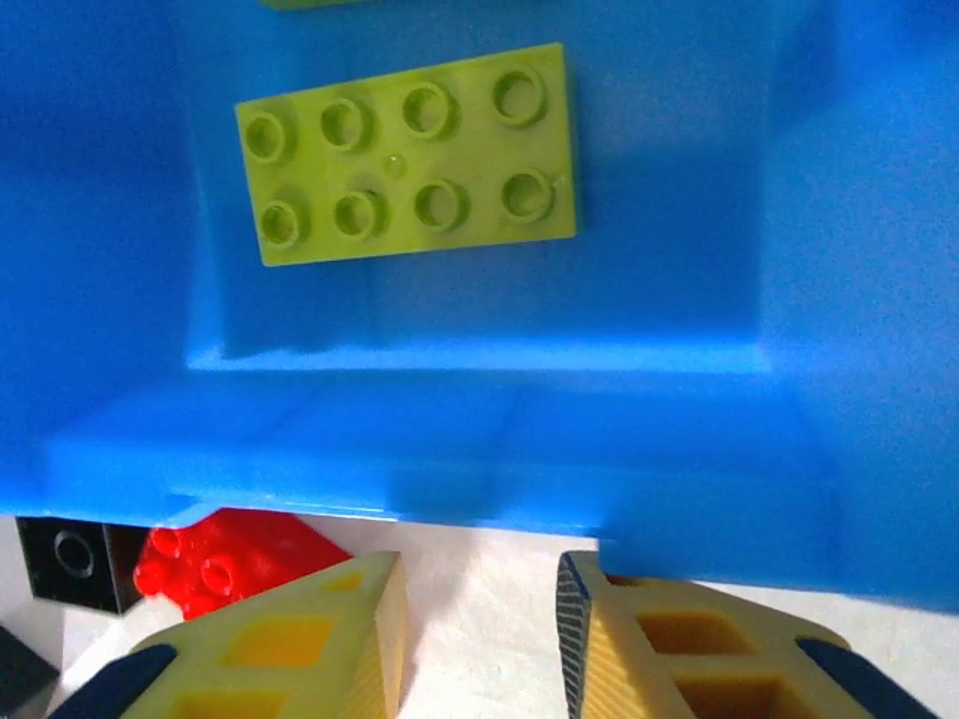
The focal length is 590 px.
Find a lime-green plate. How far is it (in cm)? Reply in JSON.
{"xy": [408, 153], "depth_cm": 10.9}
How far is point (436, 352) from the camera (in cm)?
13.0
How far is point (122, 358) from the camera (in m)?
0.120
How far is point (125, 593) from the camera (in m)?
0.157
